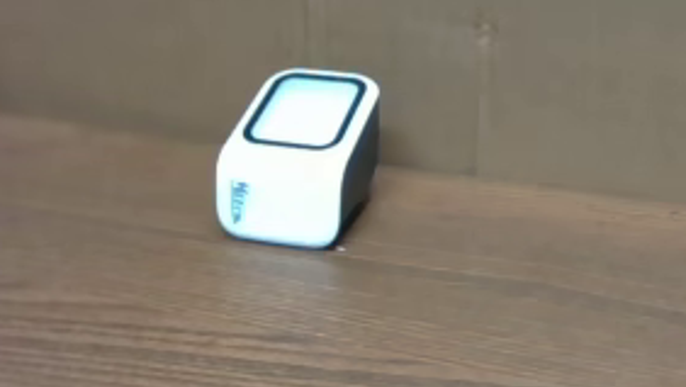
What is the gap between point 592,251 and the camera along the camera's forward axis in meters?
0.52

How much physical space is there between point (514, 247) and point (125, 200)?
29.5 centimetres

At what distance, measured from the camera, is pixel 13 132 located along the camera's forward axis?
0.78 metres

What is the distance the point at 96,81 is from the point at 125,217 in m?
0.22

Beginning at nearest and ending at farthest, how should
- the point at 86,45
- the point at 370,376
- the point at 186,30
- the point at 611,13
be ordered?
the point at 370,376 < the point at 611,13 < the point at 186,30 < the point at 86,45

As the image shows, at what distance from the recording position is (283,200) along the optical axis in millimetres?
533

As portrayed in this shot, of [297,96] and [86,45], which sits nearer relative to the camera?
[297,96]

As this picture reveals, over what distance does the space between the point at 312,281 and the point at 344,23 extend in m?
0.24

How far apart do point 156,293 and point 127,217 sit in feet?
0.37

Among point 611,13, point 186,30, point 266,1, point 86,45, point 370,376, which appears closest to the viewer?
point 370,376

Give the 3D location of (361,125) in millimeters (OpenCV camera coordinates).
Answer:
(14, -46, 546)

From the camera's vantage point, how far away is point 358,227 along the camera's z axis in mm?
569

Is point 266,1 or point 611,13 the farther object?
point 266,1

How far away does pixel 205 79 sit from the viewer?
0.72m

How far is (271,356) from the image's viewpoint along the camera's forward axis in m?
0.43

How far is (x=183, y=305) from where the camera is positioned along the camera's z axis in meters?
0.48

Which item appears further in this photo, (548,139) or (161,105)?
(161,105)

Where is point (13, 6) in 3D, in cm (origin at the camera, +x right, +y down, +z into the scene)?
(-30.0, -17.3, 77.9)

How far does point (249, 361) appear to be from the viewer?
1.412ft

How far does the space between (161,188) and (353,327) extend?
253mm

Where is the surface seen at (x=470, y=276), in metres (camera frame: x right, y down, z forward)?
(0.083, 0.053, 0.501)

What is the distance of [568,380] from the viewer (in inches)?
15.69
